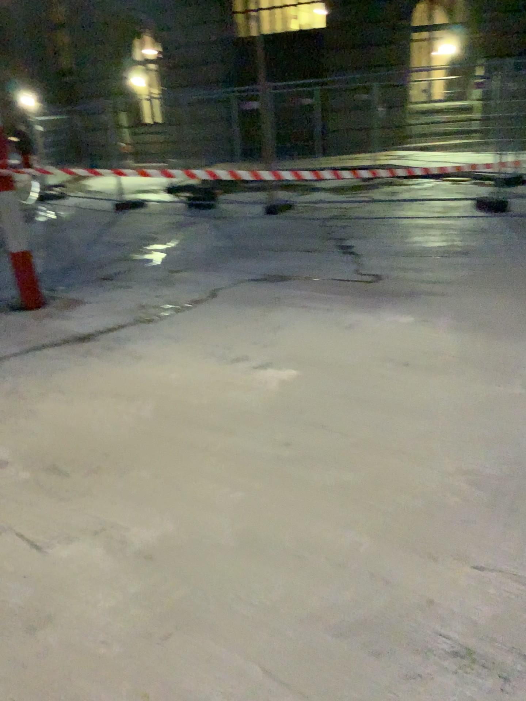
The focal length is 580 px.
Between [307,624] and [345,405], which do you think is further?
[345,405]

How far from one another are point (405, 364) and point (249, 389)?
3.21 ft

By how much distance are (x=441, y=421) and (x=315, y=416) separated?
62 centimetres

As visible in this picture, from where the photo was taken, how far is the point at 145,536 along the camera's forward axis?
2.18 m

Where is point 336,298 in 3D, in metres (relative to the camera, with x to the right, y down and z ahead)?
(0.64, -0.38, 4.97)

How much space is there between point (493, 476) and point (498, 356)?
4.53ft

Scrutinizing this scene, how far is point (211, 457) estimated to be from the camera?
2.68m

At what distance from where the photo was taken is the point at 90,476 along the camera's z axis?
8.54 ft

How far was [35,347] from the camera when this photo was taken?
4.28 m

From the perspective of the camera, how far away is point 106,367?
3838 millimetres

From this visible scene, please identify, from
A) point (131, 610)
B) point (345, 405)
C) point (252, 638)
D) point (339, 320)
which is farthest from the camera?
point (339, 320)

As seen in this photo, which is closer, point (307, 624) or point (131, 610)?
point (307, 624)

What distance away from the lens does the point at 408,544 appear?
2025mm

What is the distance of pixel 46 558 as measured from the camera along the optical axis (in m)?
2.11

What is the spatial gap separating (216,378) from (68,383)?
3.07ft

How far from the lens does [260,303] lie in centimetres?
498

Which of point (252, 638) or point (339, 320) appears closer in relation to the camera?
point (252, 638)

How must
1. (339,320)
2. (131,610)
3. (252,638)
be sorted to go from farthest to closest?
(339,320)
(131,610)
(252,638)

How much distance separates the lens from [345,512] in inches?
87.4

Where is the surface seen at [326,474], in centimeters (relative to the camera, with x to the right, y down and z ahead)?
(27, 56, 248)

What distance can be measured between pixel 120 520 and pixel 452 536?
1246 millimetres

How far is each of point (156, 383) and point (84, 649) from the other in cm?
193

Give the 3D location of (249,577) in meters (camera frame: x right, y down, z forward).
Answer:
(-0.04, 0.78, 1.94)
